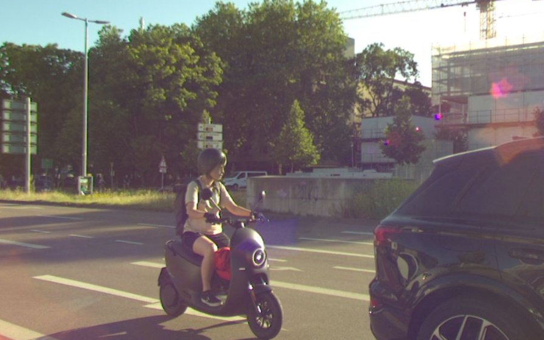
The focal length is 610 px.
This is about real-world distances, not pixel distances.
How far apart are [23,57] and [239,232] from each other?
8021 centimetres

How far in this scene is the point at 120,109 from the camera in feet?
227

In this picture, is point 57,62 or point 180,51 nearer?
point 180,51

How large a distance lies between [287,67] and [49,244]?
6859 centimetres

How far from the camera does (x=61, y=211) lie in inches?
971

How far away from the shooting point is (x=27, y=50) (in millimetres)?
77524

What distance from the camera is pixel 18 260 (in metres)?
10.8

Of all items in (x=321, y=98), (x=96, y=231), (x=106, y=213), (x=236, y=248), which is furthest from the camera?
(x=321, y=98)

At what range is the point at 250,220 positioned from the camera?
5.72m

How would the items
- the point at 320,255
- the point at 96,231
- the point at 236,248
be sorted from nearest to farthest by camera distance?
the point at 236,248
the point at 320,255
the point at 96,231

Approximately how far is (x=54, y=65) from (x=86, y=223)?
64843 mm

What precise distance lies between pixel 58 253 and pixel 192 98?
169ft

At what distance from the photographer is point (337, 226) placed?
15.5m

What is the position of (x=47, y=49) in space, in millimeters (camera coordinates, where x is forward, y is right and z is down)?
(79220, -27981, -14831)

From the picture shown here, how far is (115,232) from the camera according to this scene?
15594 millimetres

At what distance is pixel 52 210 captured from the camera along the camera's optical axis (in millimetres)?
25646

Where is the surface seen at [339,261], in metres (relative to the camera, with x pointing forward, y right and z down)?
(9.66, 1.08, 1.41)

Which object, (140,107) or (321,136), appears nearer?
(140,107)

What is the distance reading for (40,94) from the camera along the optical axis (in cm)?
7658

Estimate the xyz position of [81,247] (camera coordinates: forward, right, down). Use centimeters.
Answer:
(1258, -378, 151)

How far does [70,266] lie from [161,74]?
55438 millimetres

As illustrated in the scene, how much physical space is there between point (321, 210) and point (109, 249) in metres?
6.54

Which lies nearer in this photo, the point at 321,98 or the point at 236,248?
the point at 236,248
